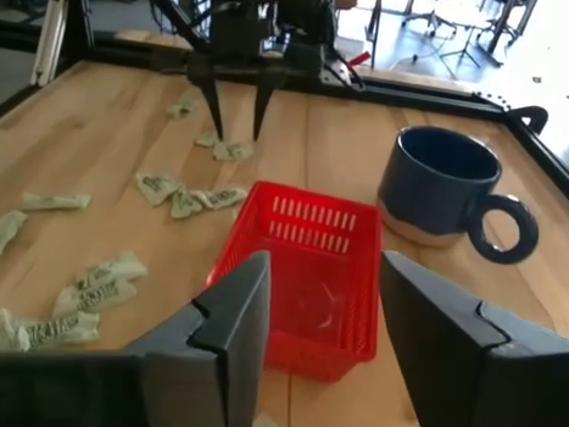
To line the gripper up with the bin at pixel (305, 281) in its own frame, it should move 0.003 m left and 0.124 m down.
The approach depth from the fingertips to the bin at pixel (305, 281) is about 0.199 m.
